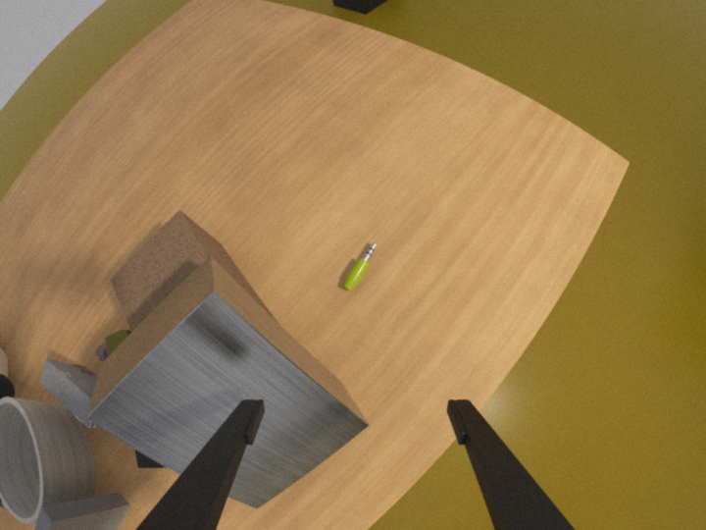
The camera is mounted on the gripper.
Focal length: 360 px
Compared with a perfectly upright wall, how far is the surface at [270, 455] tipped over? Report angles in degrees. 38 degrees
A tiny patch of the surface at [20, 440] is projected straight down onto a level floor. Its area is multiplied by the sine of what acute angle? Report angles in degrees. 3 degrees
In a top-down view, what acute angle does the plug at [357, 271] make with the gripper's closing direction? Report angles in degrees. 58 degrees
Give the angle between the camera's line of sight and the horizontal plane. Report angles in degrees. 68 degrees
